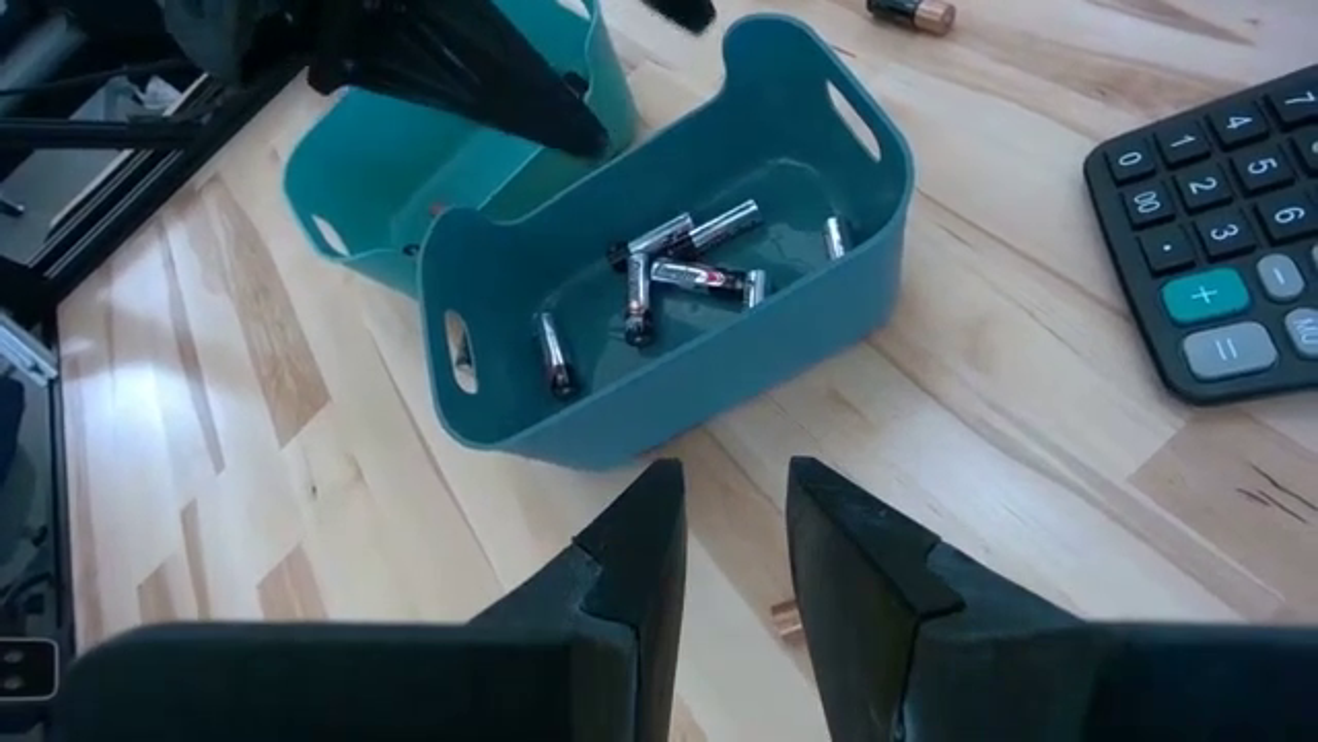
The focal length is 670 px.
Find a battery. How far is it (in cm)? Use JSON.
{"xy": [639, 320], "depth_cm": 32.9}
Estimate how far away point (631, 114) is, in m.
0.394
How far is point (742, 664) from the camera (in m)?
0.257
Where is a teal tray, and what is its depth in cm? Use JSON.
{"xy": [767, 147], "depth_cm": 33.8}
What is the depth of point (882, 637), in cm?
7.0
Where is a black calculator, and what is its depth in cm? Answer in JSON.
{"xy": [1201, 182], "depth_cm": 24.1}
